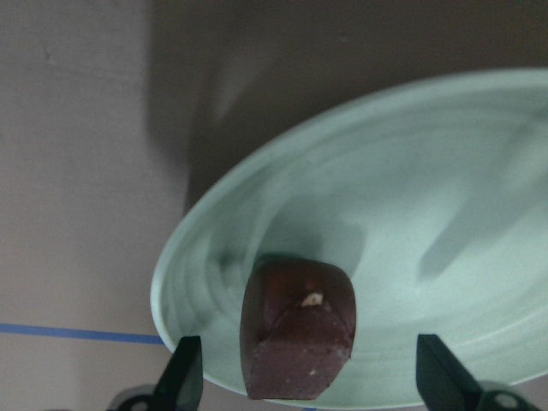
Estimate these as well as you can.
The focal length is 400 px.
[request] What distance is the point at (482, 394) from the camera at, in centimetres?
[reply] That's 10.8 cm.
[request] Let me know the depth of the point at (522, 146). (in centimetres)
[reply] 12.0 cm.
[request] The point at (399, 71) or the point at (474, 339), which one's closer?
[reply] Should be the point at (399, 71).
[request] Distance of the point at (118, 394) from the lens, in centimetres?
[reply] Depth: 25.6 cm.
